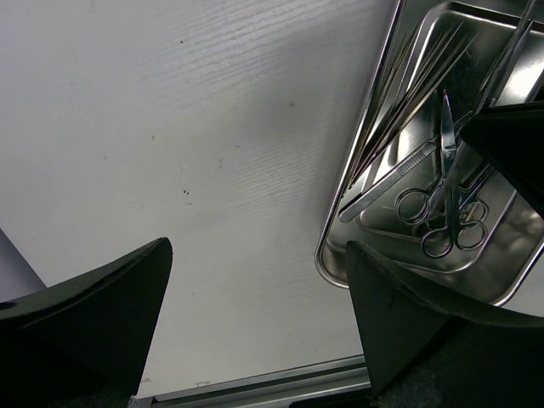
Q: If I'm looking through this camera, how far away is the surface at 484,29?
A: The camera is 219 mm from the surface at 484,29.
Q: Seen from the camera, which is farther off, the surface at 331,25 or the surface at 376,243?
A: The surface at 376,243, by depth.
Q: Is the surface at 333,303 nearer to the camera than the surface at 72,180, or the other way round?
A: That's the surface at 72,180.
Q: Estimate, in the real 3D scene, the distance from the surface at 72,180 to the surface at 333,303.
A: They're about 259 mm apart.
